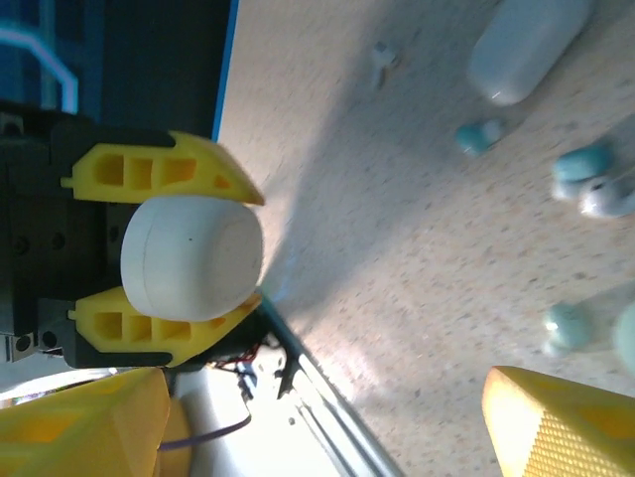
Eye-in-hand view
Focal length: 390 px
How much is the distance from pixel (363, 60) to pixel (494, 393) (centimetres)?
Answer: 30.3 centimetres
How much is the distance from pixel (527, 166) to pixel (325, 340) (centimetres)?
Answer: 23.4 centimetres
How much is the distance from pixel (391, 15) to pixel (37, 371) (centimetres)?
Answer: 41.6 centimetres
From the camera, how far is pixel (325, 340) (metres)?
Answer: 0.369 metres
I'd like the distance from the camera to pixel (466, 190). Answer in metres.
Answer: 0.242 metres
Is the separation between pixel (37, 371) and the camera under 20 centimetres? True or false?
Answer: false
